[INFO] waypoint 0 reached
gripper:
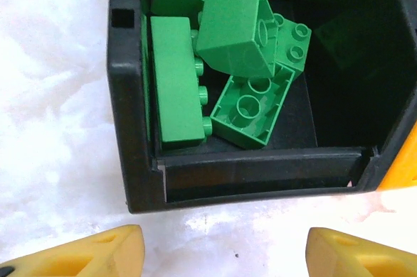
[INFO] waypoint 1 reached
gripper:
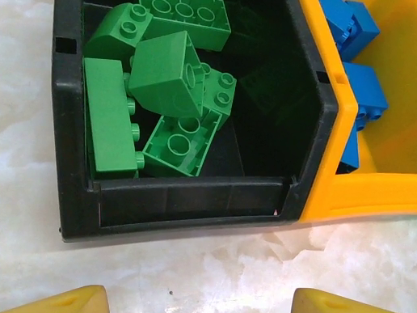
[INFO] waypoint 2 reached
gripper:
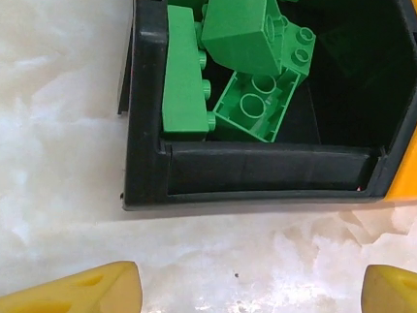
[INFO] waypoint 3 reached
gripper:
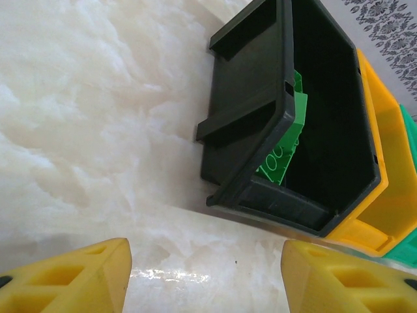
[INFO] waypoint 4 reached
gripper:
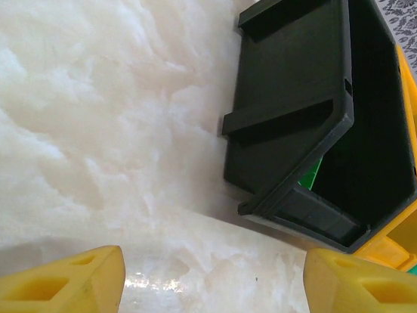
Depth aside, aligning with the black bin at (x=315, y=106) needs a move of 5cm right and 3cm up.
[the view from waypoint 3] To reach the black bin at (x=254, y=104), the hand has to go right.
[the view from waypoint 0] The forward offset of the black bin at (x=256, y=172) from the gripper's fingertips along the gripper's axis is 3cm.
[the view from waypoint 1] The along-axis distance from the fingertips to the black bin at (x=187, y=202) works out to 6cm.
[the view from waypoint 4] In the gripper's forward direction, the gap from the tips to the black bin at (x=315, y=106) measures 7cm.
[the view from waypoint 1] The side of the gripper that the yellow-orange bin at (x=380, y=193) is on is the right.
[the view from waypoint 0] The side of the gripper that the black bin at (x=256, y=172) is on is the right.
